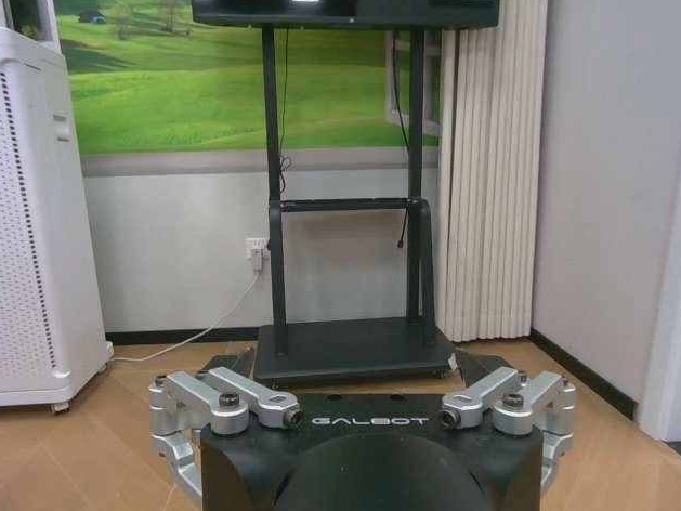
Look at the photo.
Seen from the camera, of pixel (620,472) and pixel (148,276) the further one is pixel (148,276).
The camera is separated from pixel (83,168) by 1.57 meters.
The distance between the lens and pixel (344,109) is 1.61 meters.
Along the camera's viewing axis, pixel (113,195) is 1.61 meters out.
The distance from the camera to pixel (206,180) is 1.62 meters.
Straight-line distance, pixel (83,168) to pixel (113,195): 0.14 meters.
